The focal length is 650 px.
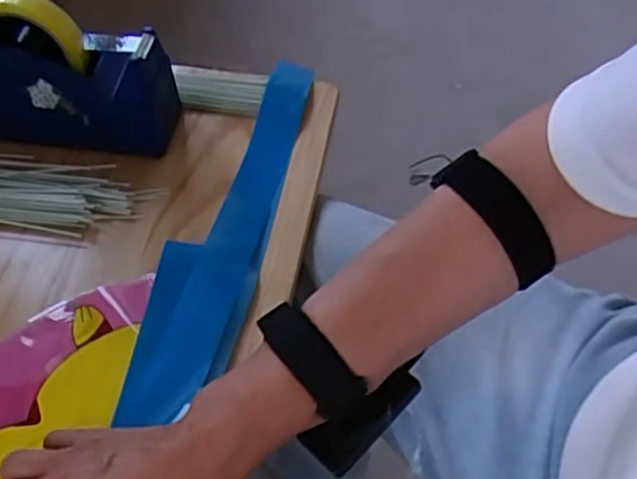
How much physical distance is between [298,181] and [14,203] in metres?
0.242

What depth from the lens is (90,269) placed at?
51.2 cm

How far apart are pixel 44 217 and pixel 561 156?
15.73 inches

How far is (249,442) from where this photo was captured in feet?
1.021

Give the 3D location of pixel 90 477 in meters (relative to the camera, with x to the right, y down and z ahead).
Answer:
(-0.117, 0.122, 0.319)

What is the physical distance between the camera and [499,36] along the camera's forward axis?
157.1cm

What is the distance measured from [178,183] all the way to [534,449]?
1.116 feet

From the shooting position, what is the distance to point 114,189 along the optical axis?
0.537 metres

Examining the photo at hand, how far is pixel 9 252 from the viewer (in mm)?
517

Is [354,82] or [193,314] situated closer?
[193,314]

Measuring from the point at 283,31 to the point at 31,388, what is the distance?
45.83 inches

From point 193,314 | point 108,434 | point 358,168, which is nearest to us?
point 108,434

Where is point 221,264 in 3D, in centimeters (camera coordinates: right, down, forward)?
(-7.6, 1.9, 49.5)

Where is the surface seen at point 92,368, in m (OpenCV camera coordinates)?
(-0.164, 0.094, 0.453)

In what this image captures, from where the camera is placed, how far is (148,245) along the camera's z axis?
524mm

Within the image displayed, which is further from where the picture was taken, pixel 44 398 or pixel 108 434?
pixel 44 398

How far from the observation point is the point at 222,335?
0.477 m

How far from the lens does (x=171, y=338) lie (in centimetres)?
46.5

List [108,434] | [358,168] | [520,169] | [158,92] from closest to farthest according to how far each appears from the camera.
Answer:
[520,169], [108,434], [158,92], [358,168]

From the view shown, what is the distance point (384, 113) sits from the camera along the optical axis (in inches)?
56.18

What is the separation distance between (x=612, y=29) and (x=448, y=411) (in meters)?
1.473

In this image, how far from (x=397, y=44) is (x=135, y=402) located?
1237mm

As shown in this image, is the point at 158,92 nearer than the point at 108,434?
No
